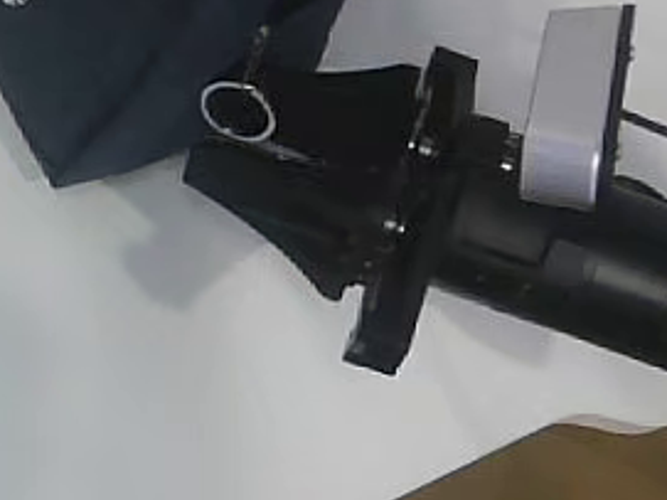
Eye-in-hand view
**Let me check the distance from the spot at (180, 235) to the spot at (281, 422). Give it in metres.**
0.088 metres

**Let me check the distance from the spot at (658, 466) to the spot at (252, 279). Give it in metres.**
1.165 metres

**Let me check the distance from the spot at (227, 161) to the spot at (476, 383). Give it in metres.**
0.189 metres

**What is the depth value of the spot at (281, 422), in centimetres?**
49.3 centimetres

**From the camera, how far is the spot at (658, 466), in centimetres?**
155.4 centimetres

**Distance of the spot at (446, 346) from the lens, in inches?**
21.2 inches

